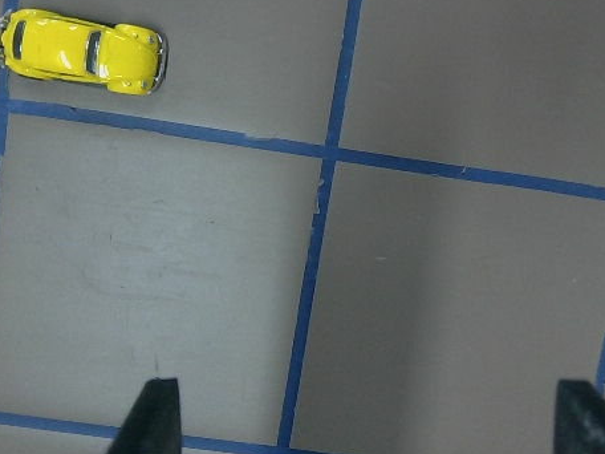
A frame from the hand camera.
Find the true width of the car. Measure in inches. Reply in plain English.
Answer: It's about 1.7 inches across.
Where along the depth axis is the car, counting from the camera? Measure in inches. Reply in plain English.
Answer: Close to 16.2 inches.
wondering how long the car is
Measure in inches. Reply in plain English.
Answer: Looks like 4.4 inches.
